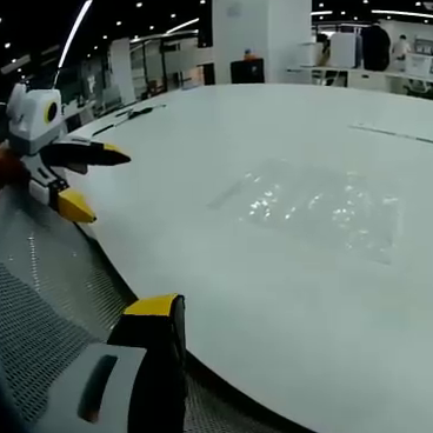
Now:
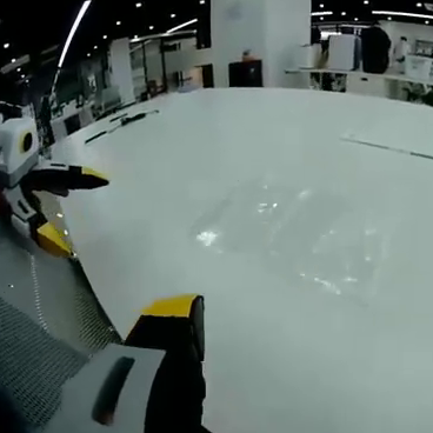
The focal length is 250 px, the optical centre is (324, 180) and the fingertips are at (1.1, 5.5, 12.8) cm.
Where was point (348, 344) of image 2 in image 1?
[371, 304]
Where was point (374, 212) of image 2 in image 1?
[387, 187]
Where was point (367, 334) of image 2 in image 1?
[389, 295]
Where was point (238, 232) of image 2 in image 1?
[254, 208]
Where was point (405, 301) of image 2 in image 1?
[421, 266]
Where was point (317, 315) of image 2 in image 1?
[338, 279]
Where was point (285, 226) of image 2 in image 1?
[301, 201]
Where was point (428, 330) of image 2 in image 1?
out of view
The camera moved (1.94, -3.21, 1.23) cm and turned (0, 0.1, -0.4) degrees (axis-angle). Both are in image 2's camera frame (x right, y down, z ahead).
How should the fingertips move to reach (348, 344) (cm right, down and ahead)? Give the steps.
In image 1: (371, 304)
Lens distortion: too large to triangulate
Depth by eye ≈ 17.9 cm
Right of the camera ≈ 2.1 cm
Down from the camera ≈ 13.9 cm
From the fingertips = (right, down, depth) − fingertips = (2.1, 13.9, 17.9) − (1.1, 5.5, 12.8) = (1.0, 8.4, 5.1) cm
Between the fingers? no
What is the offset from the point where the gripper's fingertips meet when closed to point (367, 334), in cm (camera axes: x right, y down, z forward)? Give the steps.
In image 1: (389, 295)
Lens distortion: too large to triangulate
Depth by eye ≈ 18.7 cm
Right of the camera ≈ 3.8 cm
Down from the camera ≈ 13.5 cm
From the fingertips = (right, down, depth) − fingertips = (3.8, 13.5, 18.7) − (1.1, 5.5, 12.8) = (2.7, 8.0, 5.9) cm
Between the fingers? no
